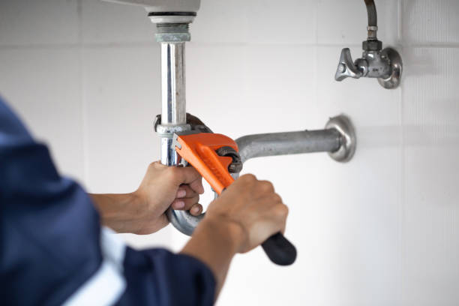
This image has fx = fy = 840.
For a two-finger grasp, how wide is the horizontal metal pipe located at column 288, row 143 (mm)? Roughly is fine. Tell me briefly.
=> Approximately 32 mm.
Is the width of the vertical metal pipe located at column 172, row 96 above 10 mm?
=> yep
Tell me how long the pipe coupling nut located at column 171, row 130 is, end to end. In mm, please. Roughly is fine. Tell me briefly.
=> About 47 mm.
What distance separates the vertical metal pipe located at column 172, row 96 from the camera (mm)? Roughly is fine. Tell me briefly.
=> I'd estimate 1114 mm.
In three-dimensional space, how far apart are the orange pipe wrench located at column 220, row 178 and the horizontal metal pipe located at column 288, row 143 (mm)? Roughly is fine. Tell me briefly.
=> I get 206 mm.
